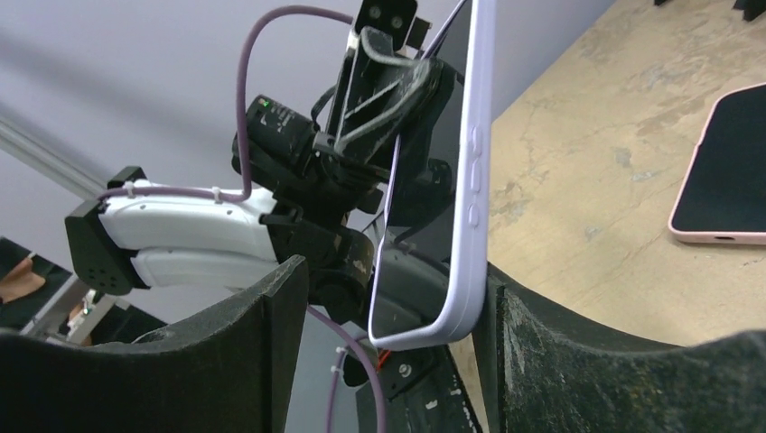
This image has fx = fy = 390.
* **the pink case at (745, 236) left-right relation to gripper:** Right.
* **measured fingertip distance to the phone at (719, 209):** 10.5 inches.
* **fingertip approach distance the pink case at (745, 236):** 2.7 inches.
